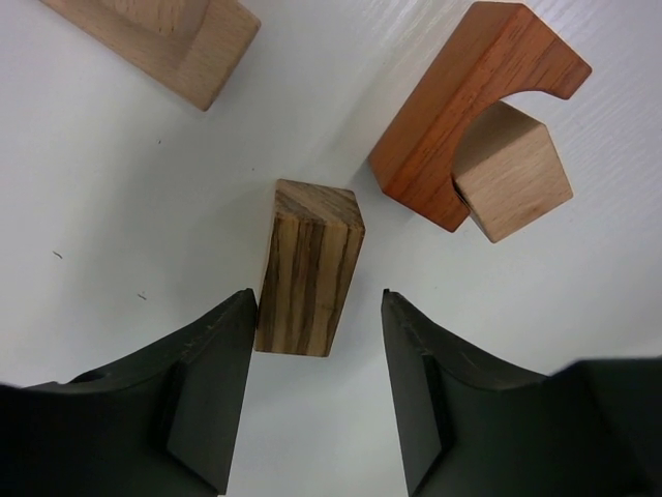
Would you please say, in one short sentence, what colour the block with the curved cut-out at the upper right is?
The block with the curved cut-out is reddish-brown.
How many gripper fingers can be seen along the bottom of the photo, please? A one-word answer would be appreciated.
Two
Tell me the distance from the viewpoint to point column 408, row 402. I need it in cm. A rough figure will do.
around 10 centimeters
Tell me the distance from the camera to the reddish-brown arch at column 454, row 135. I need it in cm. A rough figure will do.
around 12 centimeters
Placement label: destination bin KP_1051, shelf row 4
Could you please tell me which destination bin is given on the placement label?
Bin KP_1051
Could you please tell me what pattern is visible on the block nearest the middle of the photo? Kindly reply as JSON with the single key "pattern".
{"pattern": "dark and light brown stripes"}
